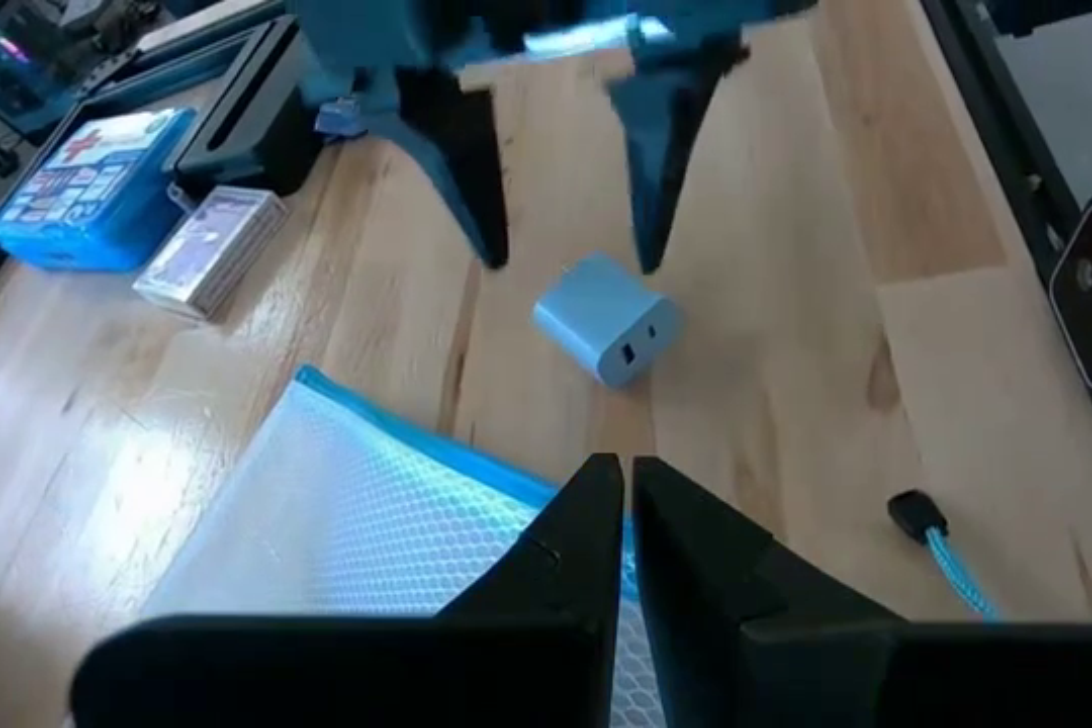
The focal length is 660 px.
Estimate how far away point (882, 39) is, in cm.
32.7
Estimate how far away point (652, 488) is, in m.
0.091
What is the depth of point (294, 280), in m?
0.399
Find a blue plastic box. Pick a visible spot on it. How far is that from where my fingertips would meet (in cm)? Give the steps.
Where the fingertips would meet: at (627, 483), depth: about 11.0 cm
Blue plastic box: at (87, 219), depth: about 45.5 cm
Ahead = object depth - fingertip depth = 45.5 - 11.0 = 34.5 cm
Right of the fingertips: about -34.6 cm
Down from the fingertips: about -12.4 cm
Total distance = sqrt(ahead^2 + right^2 + down^2) = sqrt(34.5^2 + (-34.6)^2 + (-12.4)^2) = 50.4 cm
